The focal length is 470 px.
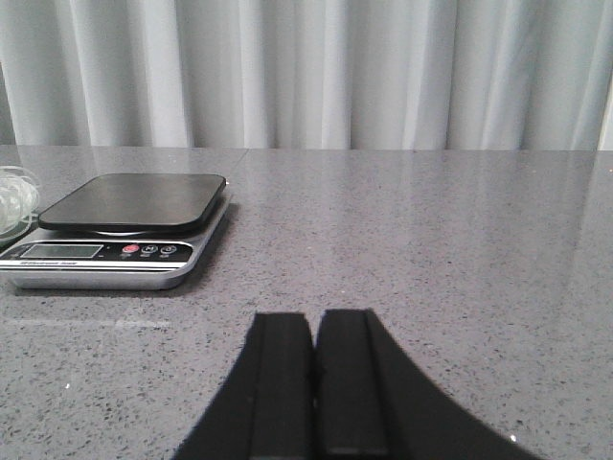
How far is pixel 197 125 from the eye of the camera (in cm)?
80.4

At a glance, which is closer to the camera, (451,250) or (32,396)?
(32,396)

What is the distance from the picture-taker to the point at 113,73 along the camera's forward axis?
0.782 metres

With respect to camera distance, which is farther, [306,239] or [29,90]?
[29,90]

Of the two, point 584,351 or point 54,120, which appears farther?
point 54,120

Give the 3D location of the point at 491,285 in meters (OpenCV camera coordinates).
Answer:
(0.143, 0.050, 0.359)

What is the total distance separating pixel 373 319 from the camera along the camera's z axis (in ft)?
0.345

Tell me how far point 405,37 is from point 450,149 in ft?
0.641

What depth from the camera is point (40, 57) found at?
0.779m

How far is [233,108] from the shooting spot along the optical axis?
794 millimetres

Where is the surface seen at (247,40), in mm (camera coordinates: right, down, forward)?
(-87, -276, 735)

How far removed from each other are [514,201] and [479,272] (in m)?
0.200

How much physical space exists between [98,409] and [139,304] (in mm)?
100

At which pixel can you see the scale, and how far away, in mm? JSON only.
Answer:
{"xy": [120, 225], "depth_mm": 379}

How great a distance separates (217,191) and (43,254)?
160mm

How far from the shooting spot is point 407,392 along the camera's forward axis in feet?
0.254

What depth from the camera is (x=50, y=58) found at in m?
0.784

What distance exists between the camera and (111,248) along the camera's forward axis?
1.204 ft
